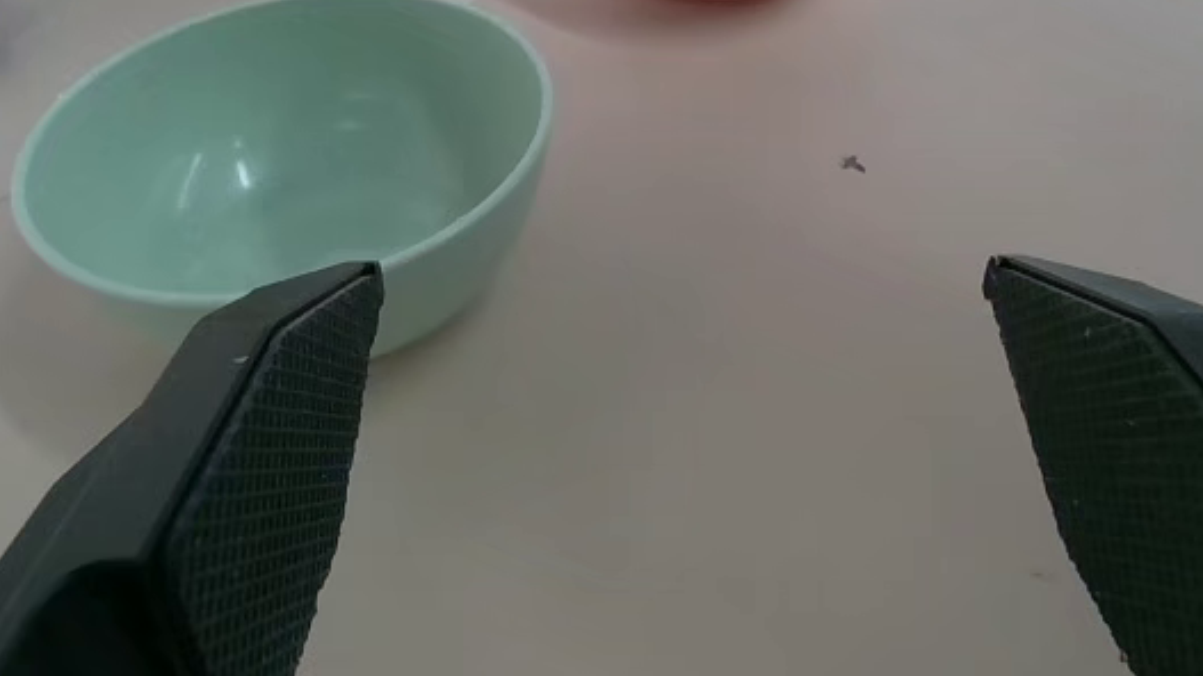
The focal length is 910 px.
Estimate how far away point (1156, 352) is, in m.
0.07
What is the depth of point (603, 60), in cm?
34.6
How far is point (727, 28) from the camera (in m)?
0.36
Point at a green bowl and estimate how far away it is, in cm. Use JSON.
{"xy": [279, 161], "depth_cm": 28.4}
